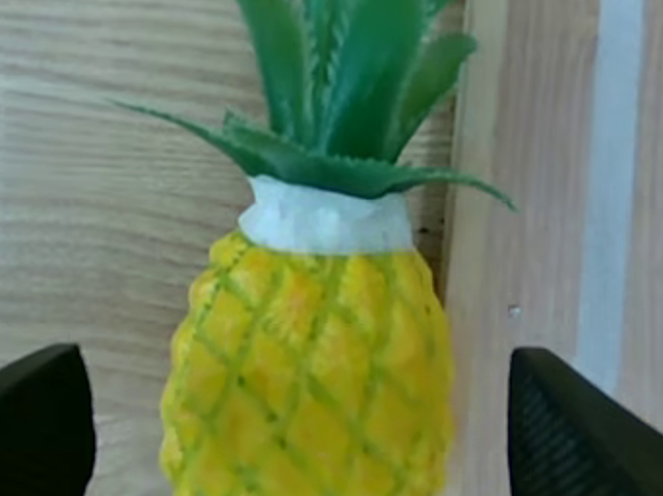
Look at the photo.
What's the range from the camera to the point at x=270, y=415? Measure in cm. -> 13.2
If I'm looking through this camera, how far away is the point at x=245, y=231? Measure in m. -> 0.144
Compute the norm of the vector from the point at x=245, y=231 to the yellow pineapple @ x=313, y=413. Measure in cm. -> 3.6
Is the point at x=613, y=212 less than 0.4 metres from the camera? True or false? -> true
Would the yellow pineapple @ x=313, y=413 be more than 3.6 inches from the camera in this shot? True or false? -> true
